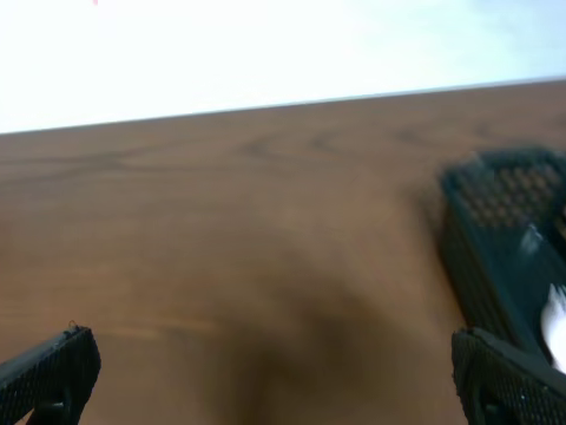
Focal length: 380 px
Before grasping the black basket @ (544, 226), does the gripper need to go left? no
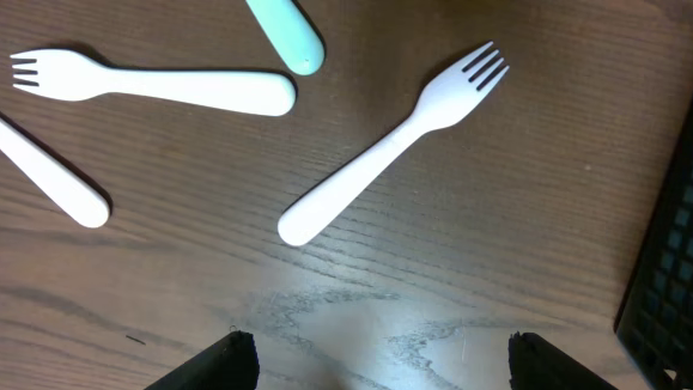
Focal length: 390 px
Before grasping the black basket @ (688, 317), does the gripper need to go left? no
